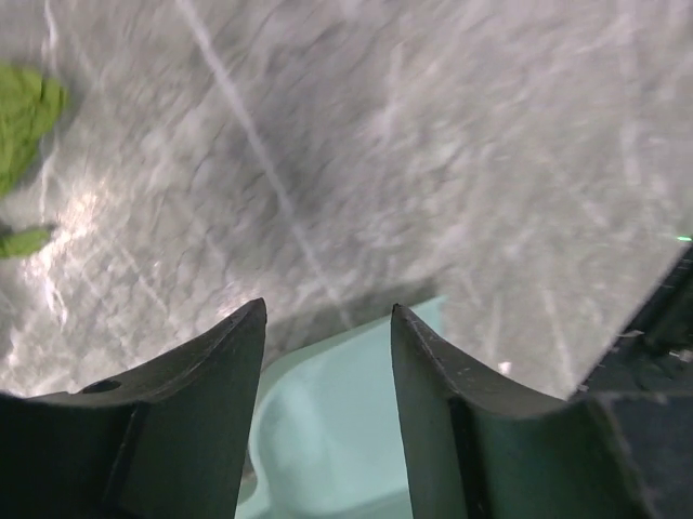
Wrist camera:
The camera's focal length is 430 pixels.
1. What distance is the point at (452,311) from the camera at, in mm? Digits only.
258
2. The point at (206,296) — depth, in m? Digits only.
0.205
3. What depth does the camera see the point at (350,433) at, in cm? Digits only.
25.4
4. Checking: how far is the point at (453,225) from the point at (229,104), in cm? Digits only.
13.5
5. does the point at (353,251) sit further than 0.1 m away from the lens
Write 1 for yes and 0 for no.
1
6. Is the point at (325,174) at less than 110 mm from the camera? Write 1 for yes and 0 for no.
0
